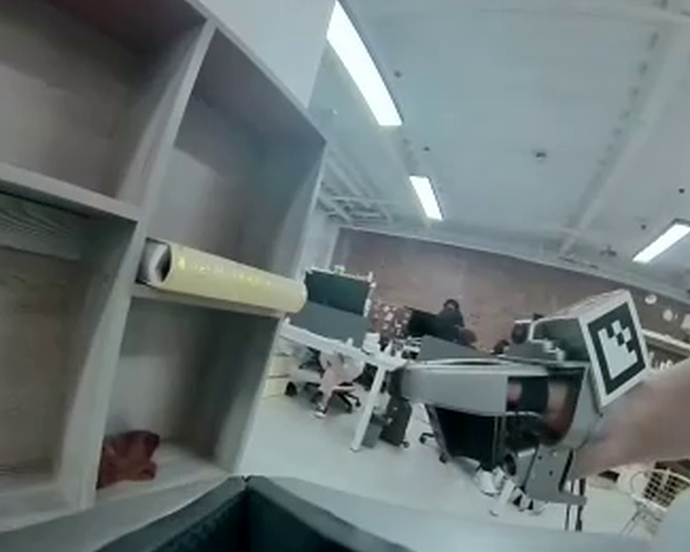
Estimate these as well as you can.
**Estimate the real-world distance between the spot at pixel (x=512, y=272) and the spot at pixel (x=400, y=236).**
Around 1927 millimeters

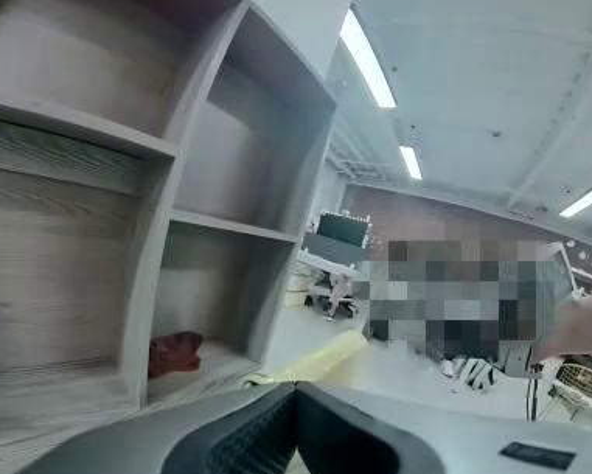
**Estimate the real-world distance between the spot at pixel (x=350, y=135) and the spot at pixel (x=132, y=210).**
Around 4165 millimeters

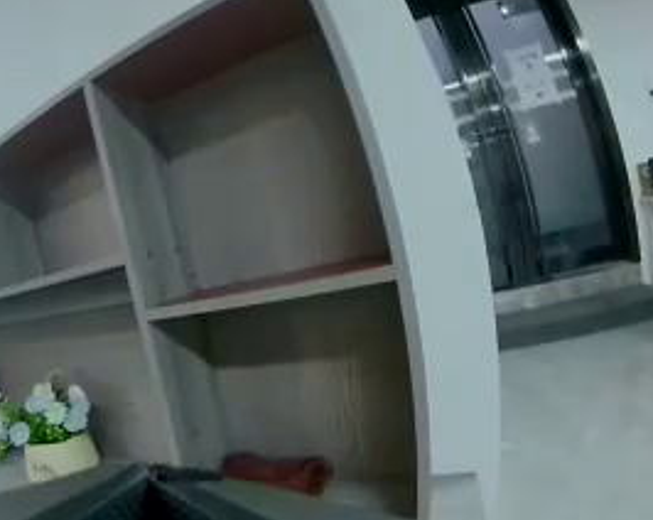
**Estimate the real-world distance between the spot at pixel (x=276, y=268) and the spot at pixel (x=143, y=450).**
Around 393 millimeters

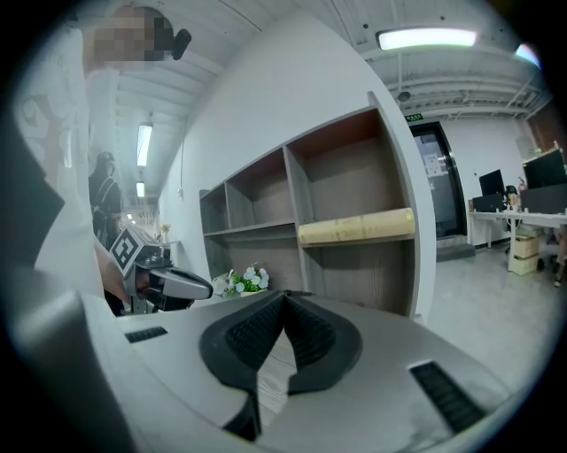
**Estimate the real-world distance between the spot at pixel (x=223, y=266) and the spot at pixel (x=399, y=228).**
Around 859 millimeters

